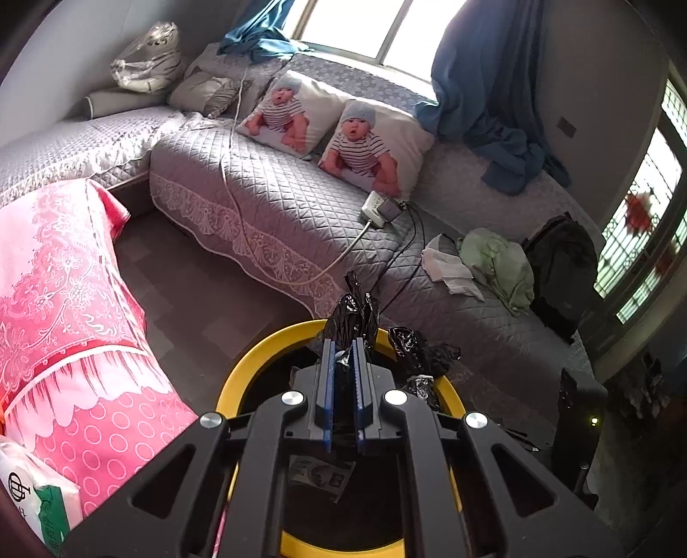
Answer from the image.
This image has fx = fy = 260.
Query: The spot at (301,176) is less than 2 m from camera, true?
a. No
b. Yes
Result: b. Yes
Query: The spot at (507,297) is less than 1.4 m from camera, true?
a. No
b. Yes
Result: b. Yes
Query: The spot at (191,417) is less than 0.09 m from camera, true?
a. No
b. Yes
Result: a. No
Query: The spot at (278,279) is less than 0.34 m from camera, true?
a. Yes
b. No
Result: b. No
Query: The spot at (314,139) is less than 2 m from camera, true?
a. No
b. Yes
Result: b. Yes
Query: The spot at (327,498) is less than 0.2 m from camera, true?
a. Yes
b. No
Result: b. No
